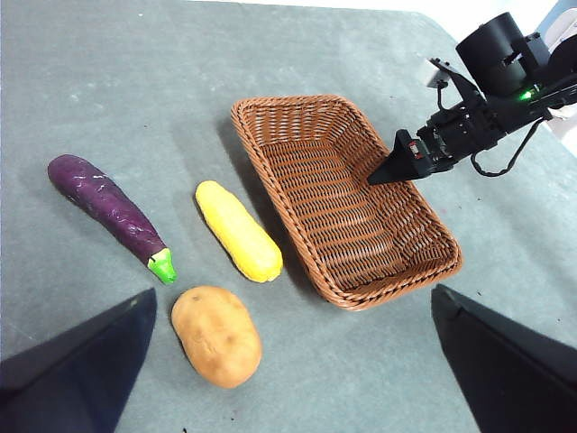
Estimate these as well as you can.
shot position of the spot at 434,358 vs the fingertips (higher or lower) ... Lower
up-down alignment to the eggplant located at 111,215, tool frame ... 6 centimetres down
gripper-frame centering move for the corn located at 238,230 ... 6 centimetres to the left, then 9 centimetres down
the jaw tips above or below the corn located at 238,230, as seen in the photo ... Below
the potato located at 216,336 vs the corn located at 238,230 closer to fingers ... The potato
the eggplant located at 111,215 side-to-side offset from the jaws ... 17 centimetres to the left
